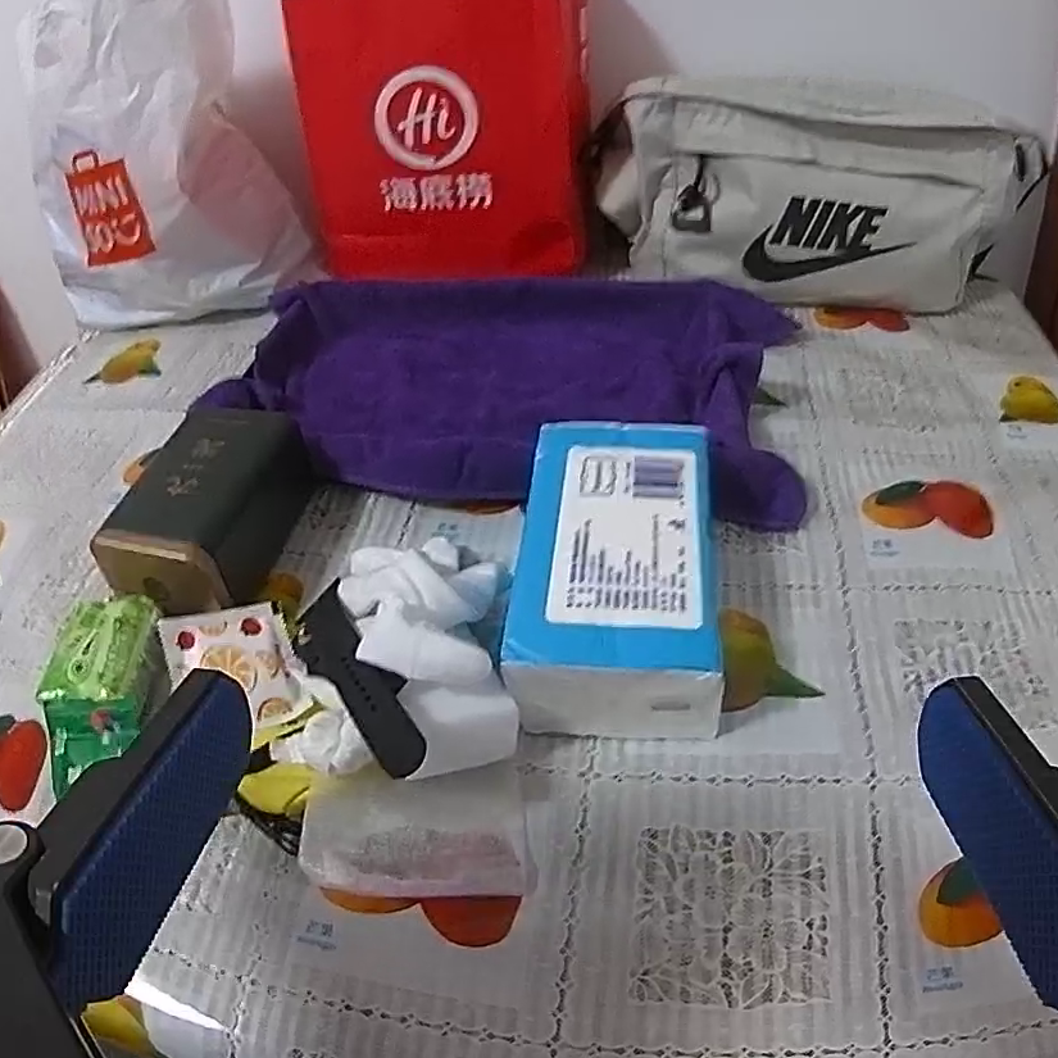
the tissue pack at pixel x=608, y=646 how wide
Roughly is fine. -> About 9 centimetres, judging by the image.
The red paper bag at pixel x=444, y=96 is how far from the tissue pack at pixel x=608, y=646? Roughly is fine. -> Just about 46 centimetres.
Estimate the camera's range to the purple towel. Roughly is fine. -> About 55 centimetres.
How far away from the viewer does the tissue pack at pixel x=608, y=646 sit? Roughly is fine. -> I'd say 31 centimetres.
